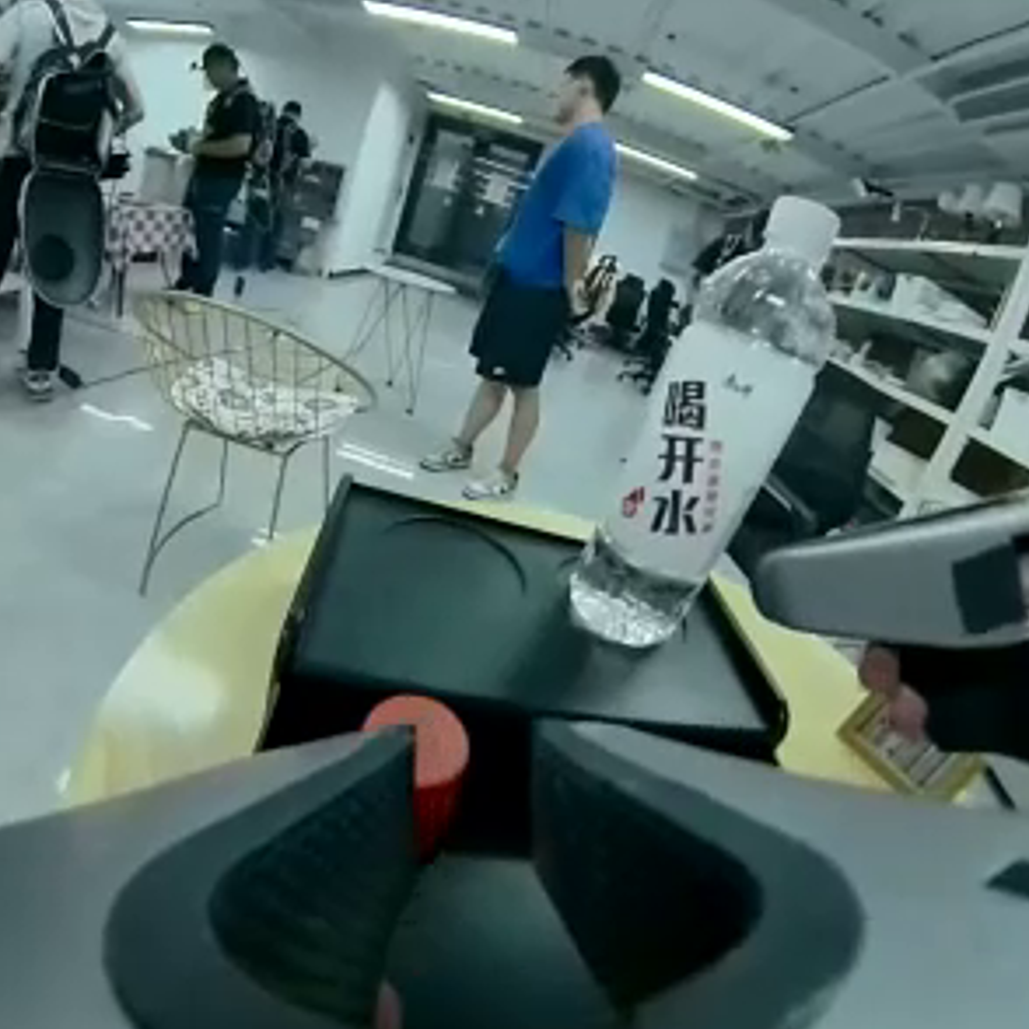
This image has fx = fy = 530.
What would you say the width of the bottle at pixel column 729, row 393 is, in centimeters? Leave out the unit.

6.0

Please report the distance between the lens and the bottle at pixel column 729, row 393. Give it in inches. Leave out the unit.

7.9

